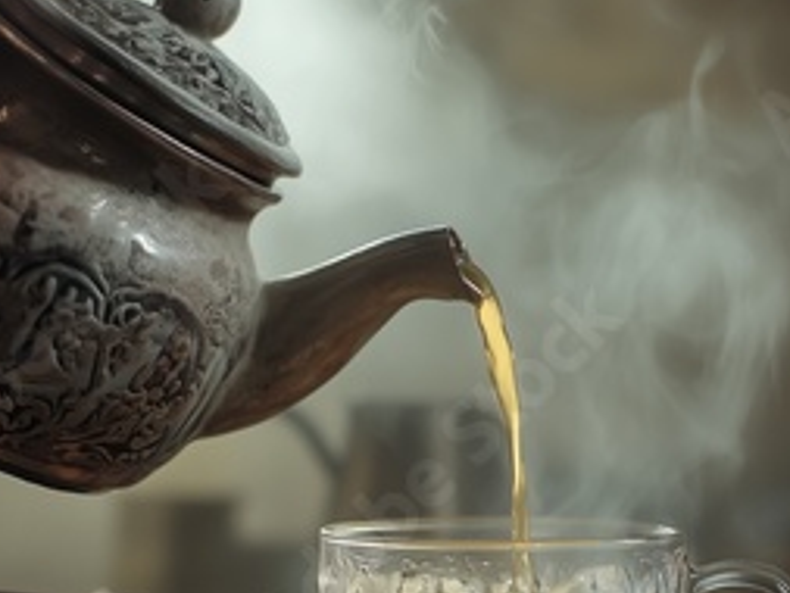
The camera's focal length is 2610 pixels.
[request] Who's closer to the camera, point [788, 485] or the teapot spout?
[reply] teapot spout
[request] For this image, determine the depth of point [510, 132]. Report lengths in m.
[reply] 0.938
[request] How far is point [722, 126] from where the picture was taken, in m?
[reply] 0.961
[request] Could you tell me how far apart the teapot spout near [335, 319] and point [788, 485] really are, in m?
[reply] 0.366
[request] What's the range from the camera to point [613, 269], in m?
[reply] 0.953
